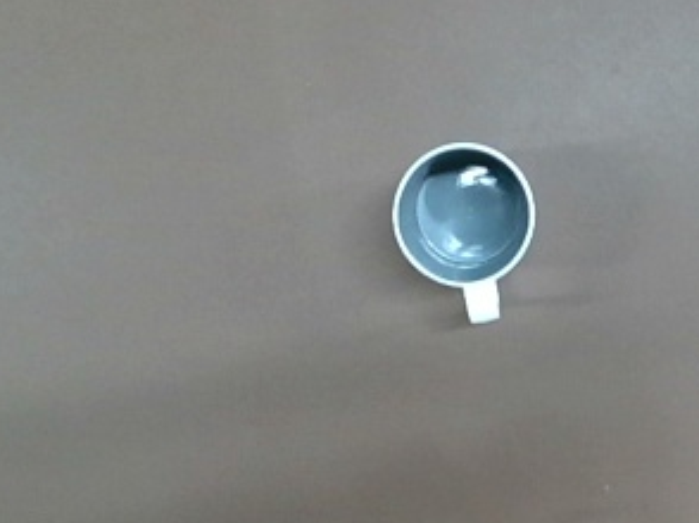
Q: From this vantage point, how far off is the spot at pixel (322,464) (cm)? Roughly is fine.
A: 66 centimeters.
Q: So how far away from us is the spot at pixel (588,219) in this picture (cm)? Roughly is fine.
A: 61 centimeters.
Q: How far back from the lens is the spot at pixel (422,172) (cm)? Roughly is fine.
A: 58 centimeters.
